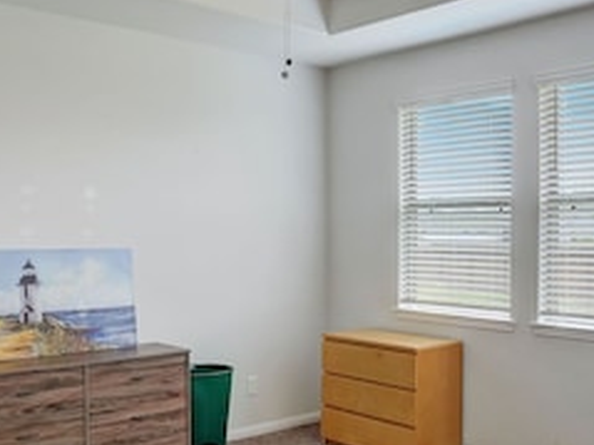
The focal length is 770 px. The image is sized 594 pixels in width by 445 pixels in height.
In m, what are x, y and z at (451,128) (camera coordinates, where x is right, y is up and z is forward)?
(1.00, 0.62, 5.09)

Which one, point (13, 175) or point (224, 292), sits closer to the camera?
point (13, 175)

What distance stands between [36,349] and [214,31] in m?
2.19

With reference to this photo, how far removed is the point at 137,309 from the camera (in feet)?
15.4

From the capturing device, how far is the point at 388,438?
4.71m

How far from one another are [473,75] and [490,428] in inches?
86.3

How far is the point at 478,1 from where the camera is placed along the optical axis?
13.7ft

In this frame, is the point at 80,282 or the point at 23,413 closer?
the point at 23,413

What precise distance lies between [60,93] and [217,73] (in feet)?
3.83

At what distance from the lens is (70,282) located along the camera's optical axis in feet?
14.4

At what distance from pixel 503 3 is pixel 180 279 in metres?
2.54

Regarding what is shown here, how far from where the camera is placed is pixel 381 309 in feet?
18.0

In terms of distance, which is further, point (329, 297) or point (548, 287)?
point (329, 297)

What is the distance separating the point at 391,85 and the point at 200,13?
1.60 m

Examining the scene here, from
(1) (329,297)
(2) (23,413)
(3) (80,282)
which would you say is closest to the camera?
(2) (23,413)

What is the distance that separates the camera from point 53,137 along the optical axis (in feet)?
14.3

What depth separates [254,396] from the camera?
5323 mm

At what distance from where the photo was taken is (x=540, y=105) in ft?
15.1

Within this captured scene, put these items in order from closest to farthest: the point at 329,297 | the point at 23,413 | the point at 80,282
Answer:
1. the point at 23,413
2. the point at 80,282
3. the point at 329,297

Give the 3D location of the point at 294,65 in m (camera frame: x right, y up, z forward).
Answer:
(-0.03, 1.15, 5.65)

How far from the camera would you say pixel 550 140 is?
4563mm

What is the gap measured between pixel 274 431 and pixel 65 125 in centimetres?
256

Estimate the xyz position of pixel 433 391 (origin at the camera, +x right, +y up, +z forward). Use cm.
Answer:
(82, -102, 468)
